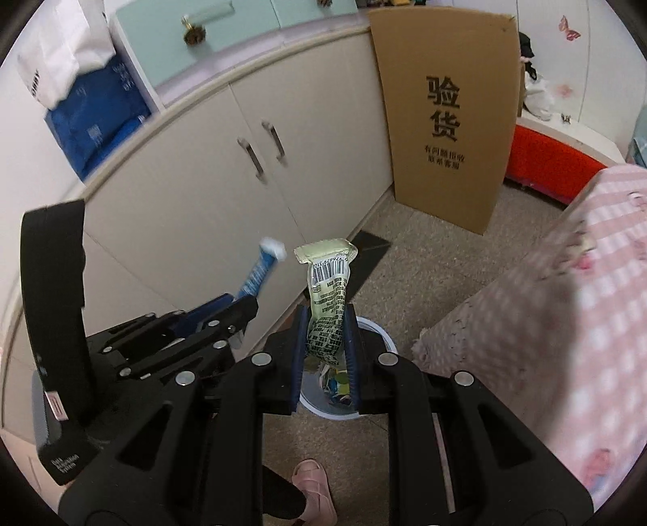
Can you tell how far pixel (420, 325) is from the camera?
It's roughly 74.0 centimetres from the lens.
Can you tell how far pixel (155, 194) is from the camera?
It's roughly 36.0 centimetres from the lens.
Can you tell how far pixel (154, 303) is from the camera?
It's roughly 43.2 centimetres from the lens.
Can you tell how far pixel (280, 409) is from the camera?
It's roughly 6.4 centimetres from the lens.
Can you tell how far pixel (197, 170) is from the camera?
It's roughly 40.9 centimetres from the lens.
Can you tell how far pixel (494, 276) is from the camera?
It's roughly 75.6 centimetres from the lens.
